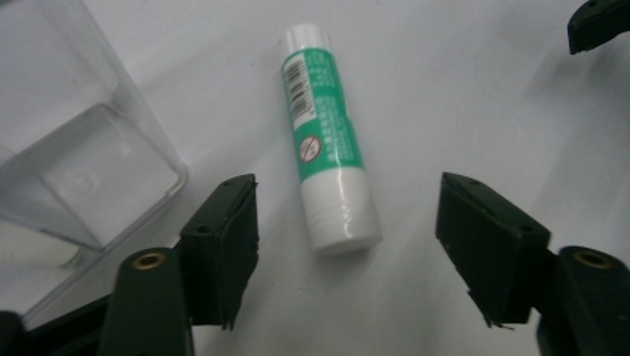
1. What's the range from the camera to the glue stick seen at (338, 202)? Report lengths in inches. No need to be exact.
5 in
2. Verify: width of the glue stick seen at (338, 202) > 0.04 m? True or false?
false
